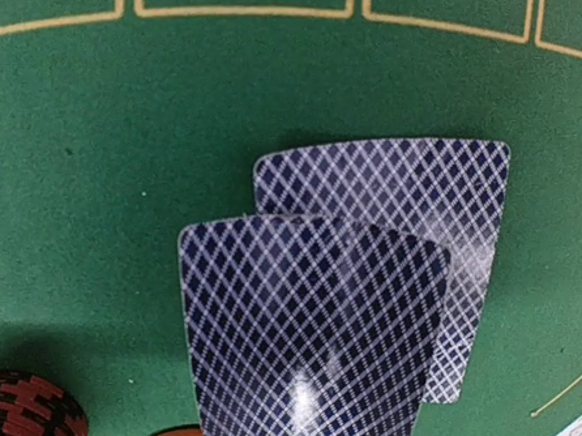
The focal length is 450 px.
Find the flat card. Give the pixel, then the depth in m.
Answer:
[459, 210], 0.099 m

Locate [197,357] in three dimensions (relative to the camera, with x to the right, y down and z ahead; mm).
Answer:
(-17, 26, 78)

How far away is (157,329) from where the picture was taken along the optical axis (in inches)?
4.19

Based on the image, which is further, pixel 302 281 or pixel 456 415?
pixel 456 415

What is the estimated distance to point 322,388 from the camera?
0.09 meters

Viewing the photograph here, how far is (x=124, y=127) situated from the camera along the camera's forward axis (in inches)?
3.35

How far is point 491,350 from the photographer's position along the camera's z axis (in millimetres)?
133

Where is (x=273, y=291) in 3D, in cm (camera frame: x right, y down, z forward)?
(-0.3, 1.3, 8.0)

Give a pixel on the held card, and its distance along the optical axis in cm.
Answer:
(316, 371), 8.6 cm

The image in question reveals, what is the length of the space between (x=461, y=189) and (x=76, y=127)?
0.09 m

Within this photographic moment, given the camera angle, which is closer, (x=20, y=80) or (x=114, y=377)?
(x=20, y=80)

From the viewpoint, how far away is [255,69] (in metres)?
0.09

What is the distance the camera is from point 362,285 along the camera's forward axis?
0.270ft

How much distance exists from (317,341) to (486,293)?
54 millimetres

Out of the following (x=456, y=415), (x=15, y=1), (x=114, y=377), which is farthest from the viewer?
(x=456, y=415)

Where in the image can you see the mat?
[75,189]

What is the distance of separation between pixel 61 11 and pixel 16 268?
0.195 feet

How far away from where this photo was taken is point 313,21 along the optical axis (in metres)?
0.08

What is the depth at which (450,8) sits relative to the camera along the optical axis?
86mm
